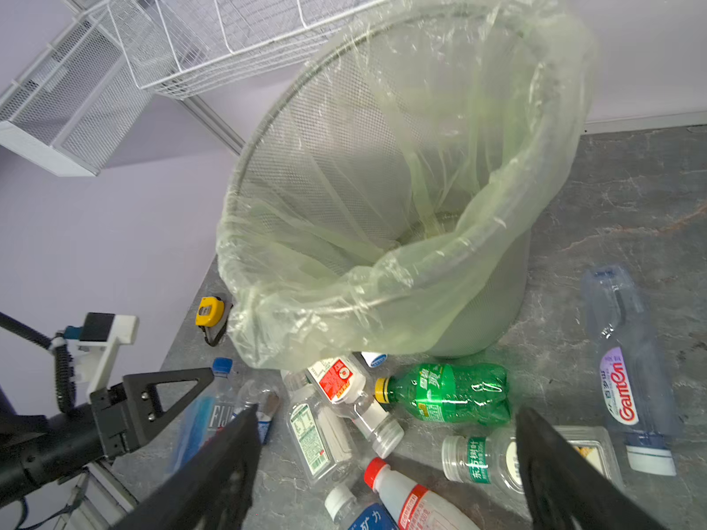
[request] The surface at (338, 48) closer than 10 cm to the lens? Write 1 for yes and 0 for no.
[reply] 0
[request] Do you think the surface at (693, 239) or the surface at (185, 242) is closer to the camera? Tell me briefly.
[reply] Closer: the surface at (693, 239)
[request] Please tell me the depth of the surface at (353, 286) as seen from the camera. Tell me briefly.
[reply] Roughly 15.8 cm from the viewpoint.
[request] Is the surface at (289, 119) nearer the camera than the surface at (444, 49), or is it the reverse? Answer in a sentence.
[reply] That would be the surface at (444, 49).
[request] Is the surface at (360, 185) at less than 63 cm from the camera? Write 1 for yes and 0 for no.
[reply] 1
[request] If you measured straight from the surface at (693, 239) to the surface at (185, 242) with a ruler, what would you get? Answer in a sentence.
[reply] They're about 91.5 cm apart.
